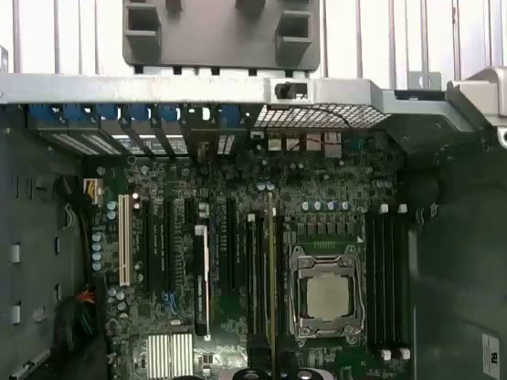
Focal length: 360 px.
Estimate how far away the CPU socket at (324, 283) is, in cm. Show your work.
Real span ≈ 8.4 cm
Opposite edges: (323, 254), (327, 337)
Apparent span = sqrt((327 - 323)^2 + (337 - 254)^2) = 83 px
Depth = focal length * real span / apparent span = 360 * 8.4 / 83 = 36.4 cm
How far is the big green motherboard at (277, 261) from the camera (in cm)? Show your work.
Real span ≈ 31.0 cm
Opposite edges: (94, 274), (401, 253)
Apparent span = sqrt((401 - 94)^2 + (274 - 253)^2) = 308 px
Depth = focal length * real span / apparent span = 360 * 31.0 / 308 = 36.2 cm
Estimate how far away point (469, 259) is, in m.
0.294
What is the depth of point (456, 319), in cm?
30.9
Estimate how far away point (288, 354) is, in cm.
14.2
